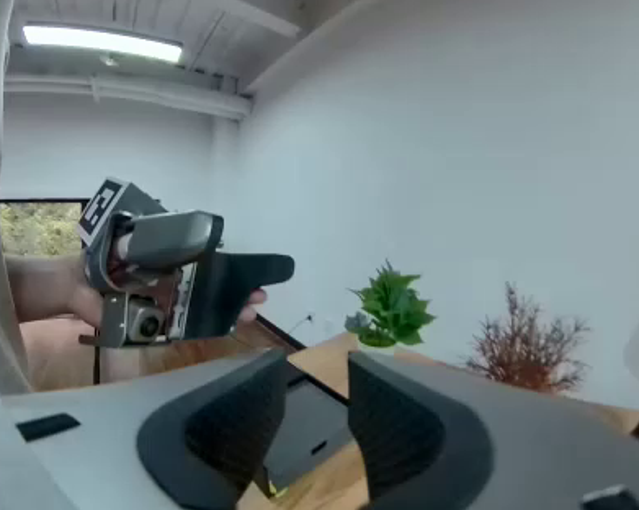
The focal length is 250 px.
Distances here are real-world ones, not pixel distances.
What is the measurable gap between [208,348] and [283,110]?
225.9 cm

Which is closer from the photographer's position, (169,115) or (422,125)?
(422,125)

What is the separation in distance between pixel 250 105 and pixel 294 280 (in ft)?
6.798

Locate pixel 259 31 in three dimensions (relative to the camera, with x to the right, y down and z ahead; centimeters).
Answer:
(-57.3, -209.9, 174.5)

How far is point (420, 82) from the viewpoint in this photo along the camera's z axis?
1040mm

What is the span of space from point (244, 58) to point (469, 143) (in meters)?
2.581

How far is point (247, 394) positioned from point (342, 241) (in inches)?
60.63

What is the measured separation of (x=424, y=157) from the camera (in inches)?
43.97

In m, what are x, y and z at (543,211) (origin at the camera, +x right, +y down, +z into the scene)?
(0.873, -0.148, 0.754)

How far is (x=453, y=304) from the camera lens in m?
1.094

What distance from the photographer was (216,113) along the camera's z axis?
2.468m

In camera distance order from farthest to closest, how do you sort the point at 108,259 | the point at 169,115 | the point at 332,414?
1. the point at 169,115
2. the point at 332,414
3. the point at 108,259

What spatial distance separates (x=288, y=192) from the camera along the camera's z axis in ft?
6.630

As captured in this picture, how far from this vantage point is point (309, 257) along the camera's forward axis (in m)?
1.879

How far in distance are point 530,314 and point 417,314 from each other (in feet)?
0.821

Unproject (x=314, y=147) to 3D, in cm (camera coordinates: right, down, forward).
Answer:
(-3.5, -79.7, 171.9)

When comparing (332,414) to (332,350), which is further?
(332,350)

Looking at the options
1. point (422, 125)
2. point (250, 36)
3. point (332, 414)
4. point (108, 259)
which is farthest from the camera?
point (250, 36)

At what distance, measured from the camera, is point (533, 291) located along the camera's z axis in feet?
2.671

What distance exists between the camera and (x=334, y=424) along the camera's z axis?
1.337 ft

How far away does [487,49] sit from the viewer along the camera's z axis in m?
0.754

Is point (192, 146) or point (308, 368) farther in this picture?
point (192, 146)

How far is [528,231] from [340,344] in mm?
852
